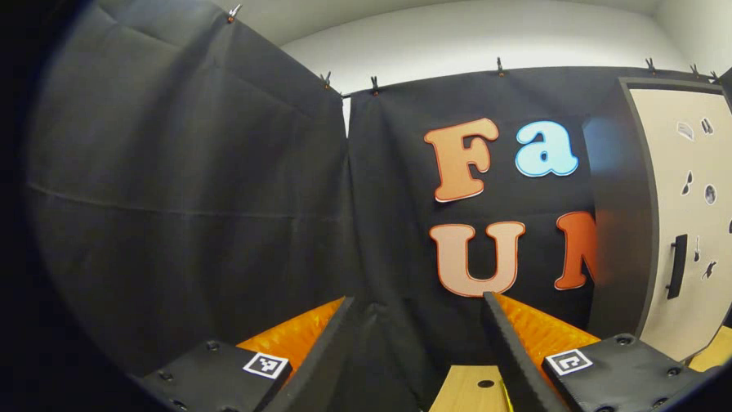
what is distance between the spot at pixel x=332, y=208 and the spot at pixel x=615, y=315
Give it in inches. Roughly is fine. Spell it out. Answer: Thirty-eight inches
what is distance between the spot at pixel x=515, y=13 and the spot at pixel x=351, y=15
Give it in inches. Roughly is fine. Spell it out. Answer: Fifty-six inches
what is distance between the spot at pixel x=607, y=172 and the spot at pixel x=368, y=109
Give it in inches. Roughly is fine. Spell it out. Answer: Thirty-eight inches
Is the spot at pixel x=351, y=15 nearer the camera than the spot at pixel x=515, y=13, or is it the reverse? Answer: The spot at pixel x=515, y=13
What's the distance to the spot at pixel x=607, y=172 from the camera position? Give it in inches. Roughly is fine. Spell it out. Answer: Seventeen inches
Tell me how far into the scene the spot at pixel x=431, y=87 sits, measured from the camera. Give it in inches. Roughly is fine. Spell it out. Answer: Thirty-nine inches
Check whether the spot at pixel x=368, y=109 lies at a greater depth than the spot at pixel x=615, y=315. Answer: Yep
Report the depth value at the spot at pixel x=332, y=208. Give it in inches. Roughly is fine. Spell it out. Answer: Thirty-seven inches
